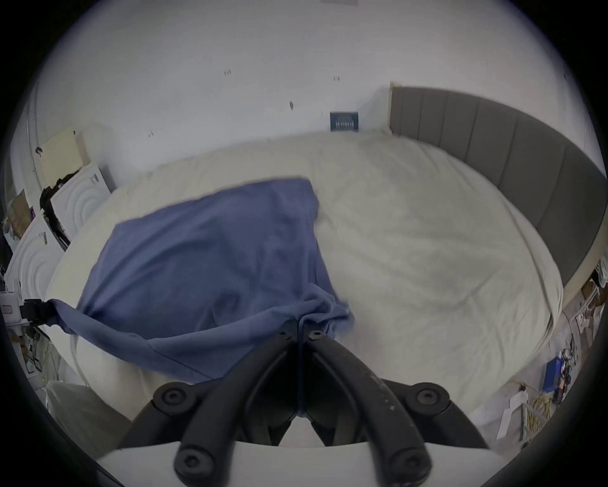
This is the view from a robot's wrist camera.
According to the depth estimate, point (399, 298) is 0.207 m from the camera.
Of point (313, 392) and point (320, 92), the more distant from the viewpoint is point (320, 92).
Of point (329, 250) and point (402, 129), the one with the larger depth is point (402, 129).
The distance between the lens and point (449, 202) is 0.319 m.
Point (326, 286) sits 0.228 m from the camera.
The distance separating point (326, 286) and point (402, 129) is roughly 0.937 m.
